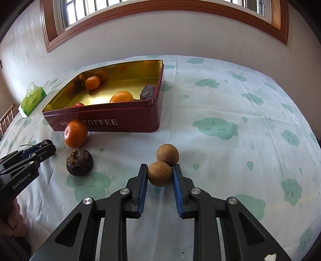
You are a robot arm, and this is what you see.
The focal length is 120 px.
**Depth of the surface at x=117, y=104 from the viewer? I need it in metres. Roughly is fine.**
0.14 metres

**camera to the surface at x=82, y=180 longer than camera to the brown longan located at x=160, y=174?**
yes

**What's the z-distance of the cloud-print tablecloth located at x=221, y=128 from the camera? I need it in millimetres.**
168 millimetres

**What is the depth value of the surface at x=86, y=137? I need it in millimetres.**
158 millimetres

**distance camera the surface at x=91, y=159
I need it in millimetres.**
138 millimetres

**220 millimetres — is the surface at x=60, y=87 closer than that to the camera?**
no

